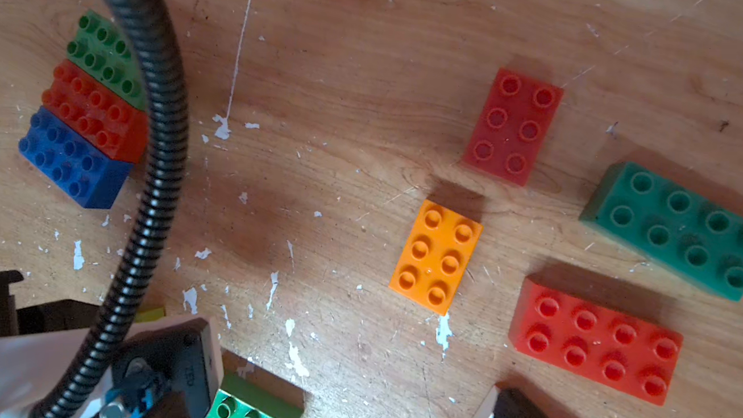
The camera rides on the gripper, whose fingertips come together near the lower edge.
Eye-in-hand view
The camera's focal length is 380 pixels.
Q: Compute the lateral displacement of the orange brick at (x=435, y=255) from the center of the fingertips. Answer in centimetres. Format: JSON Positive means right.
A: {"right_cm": 4.6}
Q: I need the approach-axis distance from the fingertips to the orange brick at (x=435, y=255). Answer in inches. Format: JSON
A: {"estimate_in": 4.0}
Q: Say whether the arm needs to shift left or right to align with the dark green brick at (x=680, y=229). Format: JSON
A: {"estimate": "right"}
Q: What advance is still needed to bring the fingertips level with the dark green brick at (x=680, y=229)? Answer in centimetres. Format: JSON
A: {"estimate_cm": 8.5}
